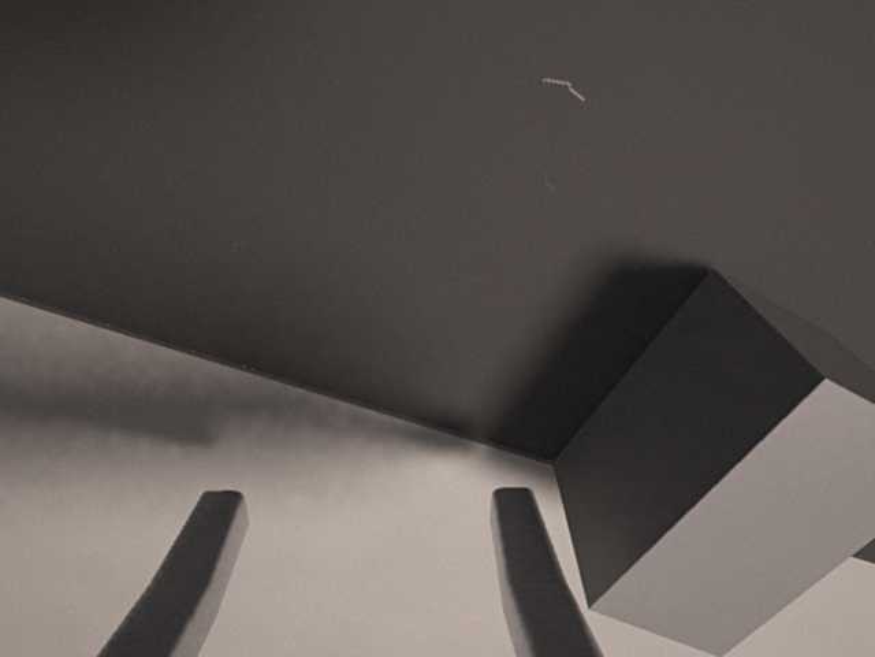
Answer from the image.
The lateral shift required before the jaws line up with the block at <722, 471> is 5.5 cm to the right.
The lateral shift required before the jaws line up with the spot at pixel <343, 648> is 1.3 cm to the left.
The lateral shift required before the jaws line up with the spot at pixel <187, 80> is 2.7 cm to the left.
The spot at pixel <343, 648> lies ahead of the gripper tips, along the gripper axis, by 2.4 cm.
As shown by the wrist cam, the gripper reaches the block at <722, 471> in aim by moving up.
Distance from the fingertips to the spot at pixel <372, 461>: 2.1 cm.
To line up on the spot at pixel <187, 80>, the camera view shows the gripper should go up.
